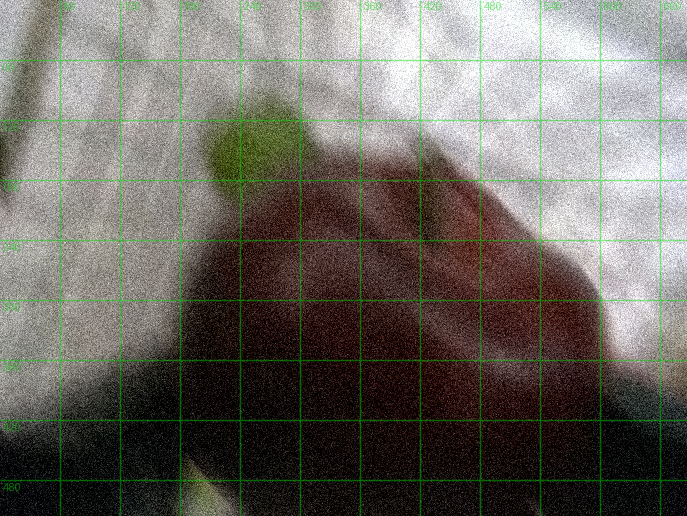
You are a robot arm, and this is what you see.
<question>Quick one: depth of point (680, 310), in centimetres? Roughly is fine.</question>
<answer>About 26 centimetres.</answer>
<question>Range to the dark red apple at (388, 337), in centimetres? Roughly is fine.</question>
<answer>About 6 centimetres.</answer>
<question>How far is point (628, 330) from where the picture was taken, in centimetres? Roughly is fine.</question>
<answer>About 26 centimetres.</answer>
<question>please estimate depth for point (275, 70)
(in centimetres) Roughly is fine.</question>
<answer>About 25 centimetres.</answer>
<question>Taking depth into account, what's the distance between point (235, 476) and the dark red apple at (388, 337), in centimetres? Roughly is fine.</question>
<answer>About 3 centimetres.</answer>
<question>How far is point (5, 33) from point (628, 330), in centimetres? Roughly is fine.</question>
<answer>About 38 centimetres.</answer>
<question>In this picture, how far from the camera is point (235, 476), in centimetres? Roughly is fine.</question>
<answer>About 7 centimetres.</answer>
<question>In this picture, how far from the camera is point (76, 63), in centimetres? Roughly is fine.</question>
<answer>About 25 centimetres.</answer>
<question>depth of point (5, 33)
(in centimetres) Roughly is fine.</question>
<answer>About 24 centimetres.</answer>
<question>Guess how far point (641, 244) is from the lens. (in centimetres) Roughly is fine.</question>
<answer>About 25 centimetres.</answer>
